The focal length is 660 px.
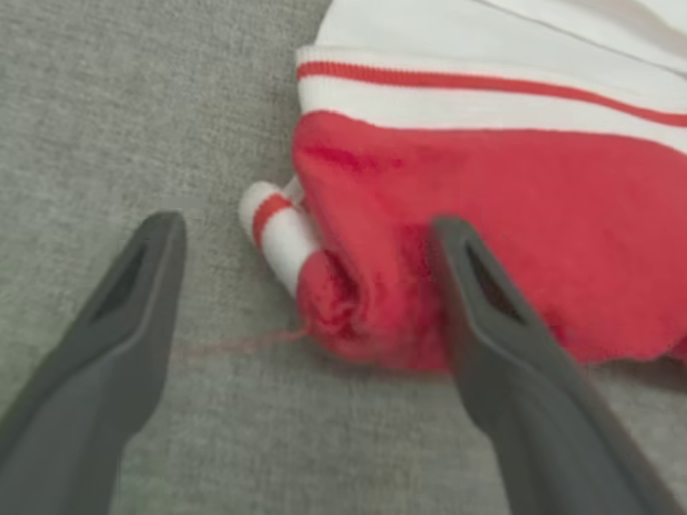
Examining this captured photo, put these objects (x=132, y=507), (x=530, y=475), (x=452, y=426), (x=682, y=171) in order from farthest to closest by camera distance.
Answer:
(x=682, y=171), (x=452, y=426), (x=132, y=507), (x=530, y=475)

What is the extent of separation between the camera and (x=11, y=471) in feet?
0.21

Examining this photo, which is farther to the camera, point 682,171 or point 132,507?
point 682,171

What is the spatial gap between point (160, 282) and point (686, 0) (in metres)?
0.16

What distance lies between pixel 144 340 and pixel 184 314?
0.03 metres

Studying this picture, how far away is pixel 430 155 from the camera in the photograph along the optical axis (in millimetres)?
123

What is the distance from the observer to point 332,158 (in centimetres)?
11.9

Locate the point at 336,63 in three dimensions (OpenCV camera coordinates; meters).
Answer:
(-0.001, -0.040, 0.131)

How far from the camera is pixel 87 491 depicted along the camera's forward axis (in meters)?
0.07

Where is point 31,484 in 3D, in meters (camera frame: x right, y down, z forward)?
(-0.031, 0.022, 0.065)

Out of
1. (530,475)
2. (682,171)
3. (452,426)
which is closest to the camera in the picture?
(530,475)

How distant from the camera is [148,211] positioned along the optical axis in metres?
0.12

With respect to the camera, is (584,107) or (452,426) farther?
(584,107)

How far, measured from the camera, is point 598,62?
16.0 centimetres

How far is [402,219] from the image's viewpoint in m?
0.12

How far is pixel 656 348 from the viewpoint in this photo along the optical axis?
12.0 cm

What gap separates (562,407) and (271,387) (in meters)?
0.05

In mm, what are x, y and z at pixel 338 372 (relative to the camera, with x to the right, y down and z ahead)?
(-1, 20, 116)

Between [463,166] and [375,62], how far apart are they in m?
0.03

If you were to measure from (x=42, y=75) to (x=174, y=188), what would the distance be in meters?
0.04

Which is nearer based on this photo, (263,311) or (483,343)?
(483,343)

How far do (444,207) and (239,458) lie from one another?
55 millimetres

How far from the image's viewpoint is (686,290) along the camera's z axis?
0.12 metres
